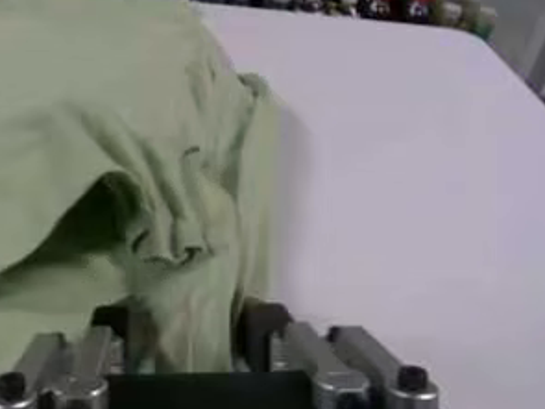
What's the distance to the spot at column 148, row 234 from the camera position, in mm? 257
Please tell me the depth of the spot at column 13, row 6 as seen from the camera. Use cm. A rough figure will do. 45
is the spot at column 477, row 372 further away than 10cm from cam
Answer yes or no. Yes
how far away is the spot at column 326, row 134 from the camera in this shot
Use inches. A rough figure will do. 15
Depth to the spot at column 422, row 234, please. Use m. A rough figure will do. 0.32
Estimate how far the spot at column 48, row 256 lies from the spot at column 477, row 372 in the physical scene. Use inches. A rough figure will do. 7
